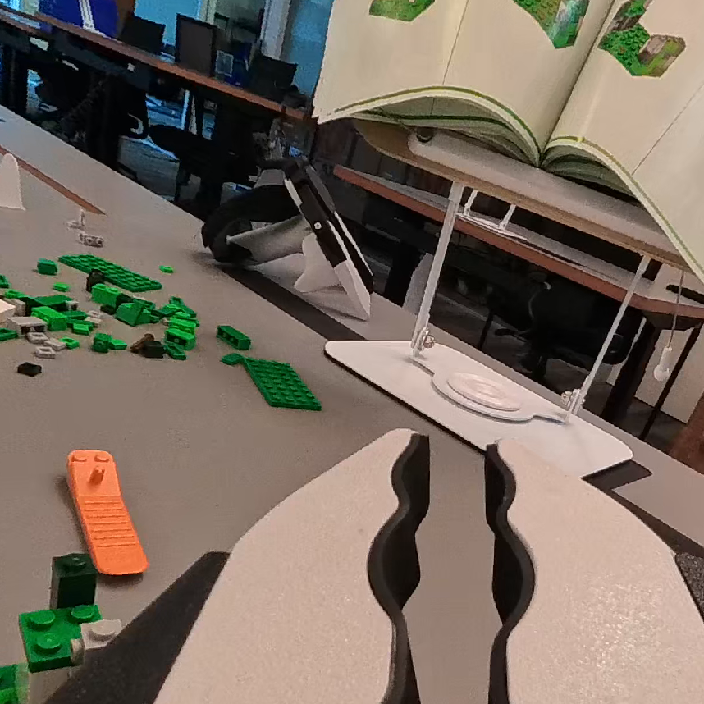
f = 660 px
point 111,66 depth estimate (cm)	351.6
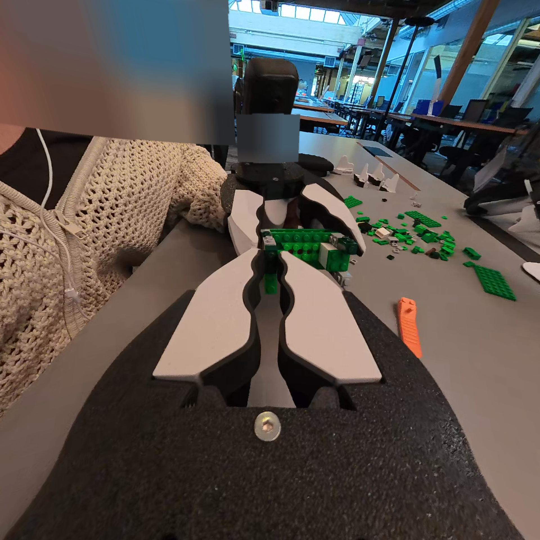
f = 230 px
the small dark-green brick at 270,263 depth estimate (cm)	13.8
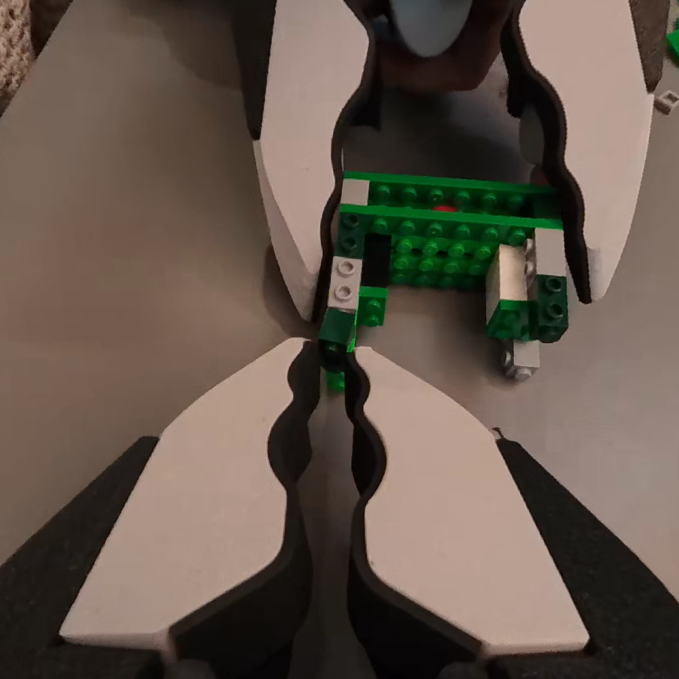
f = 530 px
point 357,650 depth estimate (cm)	13.1
